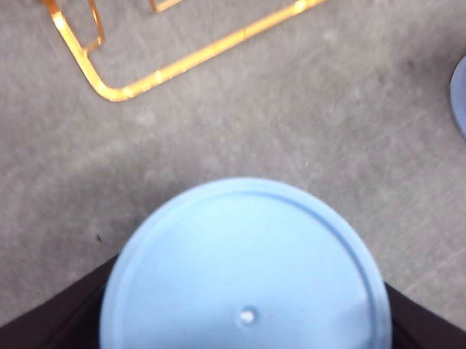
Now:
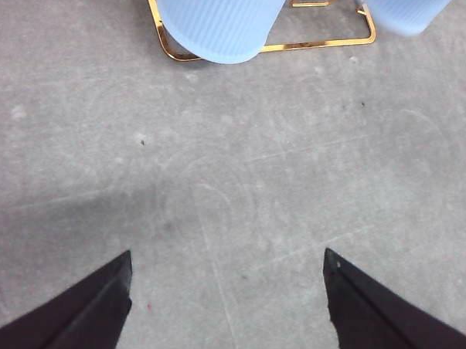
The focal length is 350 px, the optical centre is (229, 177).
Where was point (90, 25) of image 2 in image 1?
out of view
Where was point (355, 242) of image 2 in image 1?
[445, 281]
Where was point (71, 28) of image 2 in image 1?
out of view
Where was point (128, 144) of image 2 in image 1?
[79, 247]
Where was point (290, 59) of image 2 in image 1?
[284, 35]
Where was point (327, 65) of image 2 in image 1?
[341, 24]
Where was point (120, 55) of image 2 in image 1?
[39, 123]
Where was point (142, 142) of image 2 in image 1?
[98, 238]
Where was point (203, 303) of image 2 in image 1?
out of view
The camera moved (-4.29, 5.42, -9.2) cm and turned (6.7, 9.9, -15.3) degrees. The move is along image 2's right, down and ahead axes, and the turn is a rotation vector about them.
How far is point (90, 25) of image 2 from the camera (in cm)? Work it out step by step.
Match in image 1: out of view, so can't triangulate
Estimated depth ≈ 26.5 cm
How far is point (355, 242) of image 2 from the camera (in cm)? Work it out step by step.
Match in image 1: (445, 281)
Lens distortion: small
With the camera's turn undone = (445, 281) rotated by (-6.7, -9.9, 15.3) degrees = (340, 361)
Parallax in y = 361 − 242 = 119 px
Pixels from centre = 361 − 177 = 184 px
Depth = (focal length × move down − pixels from centre × move ahead) ÷ parallax = (350 × 5.42 − 184 × (-9.2)) ÷ 119 = (1897 − (-1692.8)) ÷ 119 = 3589.8 ÷ 119 = 30.2 cm
